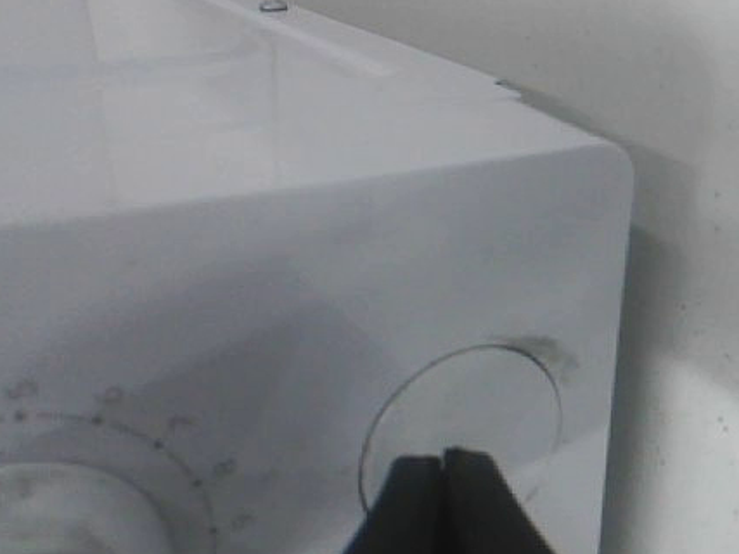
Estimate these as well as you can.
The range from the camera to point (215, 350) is 109 mm.
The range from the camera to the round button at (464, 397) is 127 mm.
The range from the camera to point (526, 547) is 89 mm.
